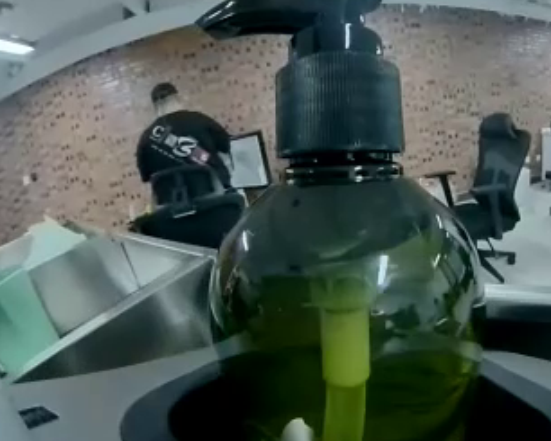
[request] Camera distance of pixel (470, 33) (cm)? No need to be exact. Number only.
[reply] 277
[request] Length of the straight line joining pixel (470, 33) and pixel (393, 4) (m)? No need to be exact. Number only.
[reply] 1.26
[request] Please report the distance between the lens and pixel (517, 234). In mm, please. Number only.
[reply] 2165
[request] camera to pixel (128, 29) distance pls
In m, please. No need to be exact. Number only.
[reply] 3.10
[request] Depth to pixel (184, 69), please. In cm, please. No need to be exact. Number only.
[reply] 324
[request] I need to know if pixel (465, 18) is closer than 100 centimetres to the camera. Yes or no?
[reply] No.
